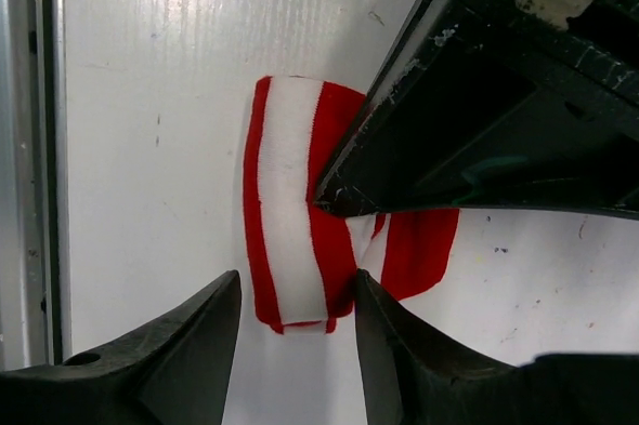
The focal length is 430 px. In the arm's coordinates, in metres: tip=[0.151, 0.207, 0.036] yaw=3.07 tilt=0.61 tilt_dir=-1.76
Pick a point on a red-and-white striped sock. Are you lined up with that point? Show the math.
Red-and-white striped sock: pixel (305, 252)
Going straight down, the gripper lands at: (295, 282)
Offset right in the image ≈ 0.004 m
Offset up in the image ≈ 0.011 m
Image right, in the arm's axes = (cos(yaw), sin(yaw)) = (cos(3.07), sin(3.07)) = (-0.997, 0.072)
Image up, in the arm's axes = (-sin(yaw), cos(yaw)) = (-0.072, -0.997)
Move = offset right × image right + offset up × image up = 0.004 × (-0.997, 0.072) + 0.011 × (-0.072, -0.997) = (-0.005, -0.011) m
Target = tip + move = (0.151, 0.207) + (-0.005, -0.011) = (0.146, 0.196) m
Length of the move = √((-0.005)² + (-0.011)²) = 0.012 m
Lined up (within 0.02 m)? 0.012 < 0.02, so yes
